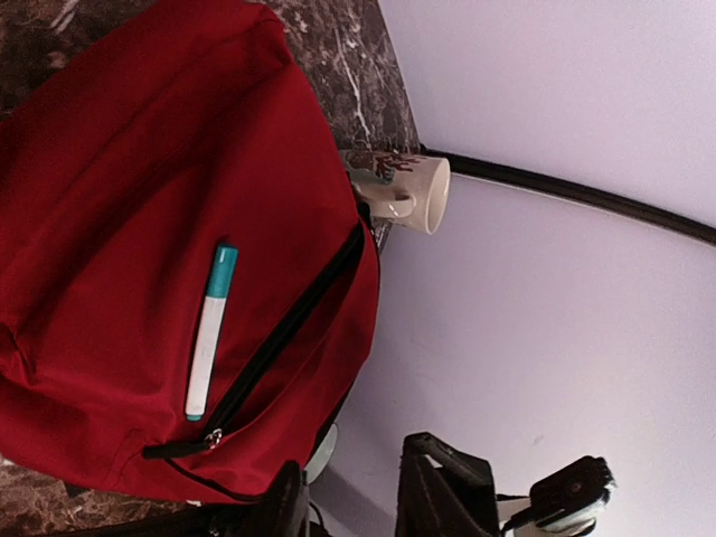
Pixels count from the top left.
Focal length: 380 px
Looking at pixel column 637, row 335 and pixel column 57, row 144, the one further back is pixel column 637, row 335.
In this image, the depth of pixel column 126, row 345 is roughly 17 centimeters.
The range from the camera to pixel column 242, row 37 is 21 centimeters.
The direct distance between pixel column 95, row 180 and pixel column 126, row 345 works out to 8 centimeters.
Relative to the camera, pixel column 95, row 180 sits at a depth of 16 centimeters.
